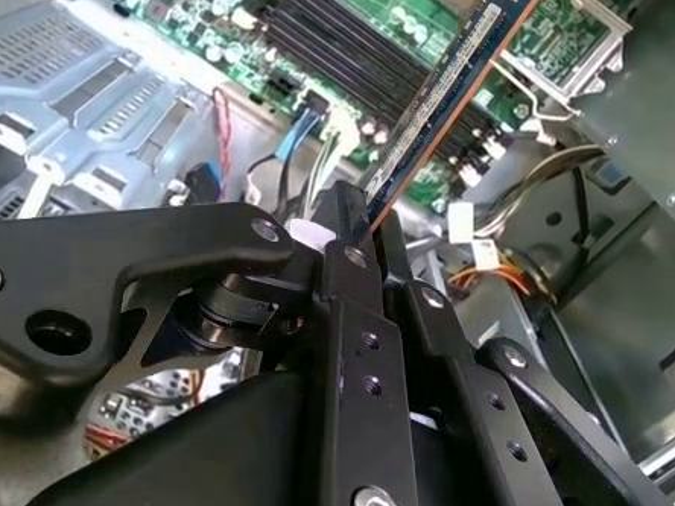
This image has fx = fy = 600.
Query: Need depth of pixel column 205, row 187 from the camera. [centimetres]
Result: 32cm
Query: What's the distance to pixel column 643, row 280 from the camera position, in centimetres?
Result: 36cm
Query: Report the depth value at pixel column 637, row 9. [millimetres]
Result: 311mm
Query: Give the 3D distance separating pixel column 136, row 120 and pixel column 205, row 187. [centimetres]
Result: 6cm
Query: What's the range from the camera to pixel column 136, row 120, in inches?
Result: 11in
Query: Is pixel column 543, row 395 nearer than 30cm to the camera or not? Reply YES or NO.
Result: YES
